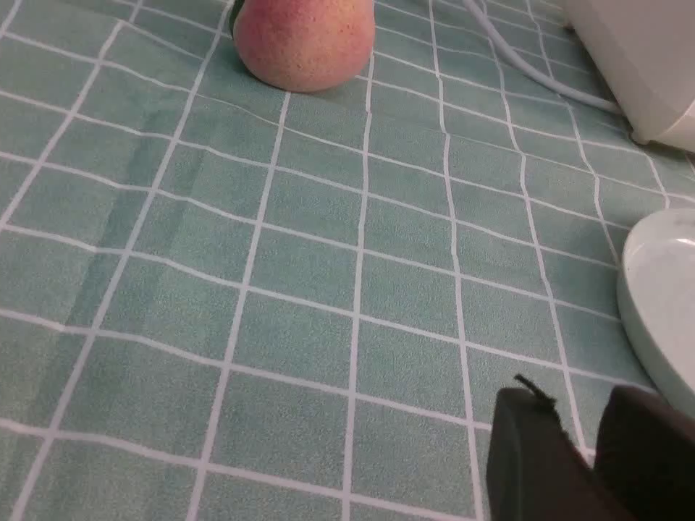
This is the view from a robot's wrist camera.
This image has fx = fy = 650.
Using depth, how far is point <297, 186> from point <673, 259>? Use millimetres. Looks like 211 millimetres.
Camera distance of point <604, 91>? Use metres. Maybe 0.480 metres.
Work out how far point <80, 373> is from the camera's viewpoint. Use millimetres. Roughly 197 millimetres.
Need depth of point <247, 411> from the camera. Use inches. Depth: 8.3 inches.
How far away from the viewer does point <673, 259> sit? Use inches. Its depth is about 14.3 inches.
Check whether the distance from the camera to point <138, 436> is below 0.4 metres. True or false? True.
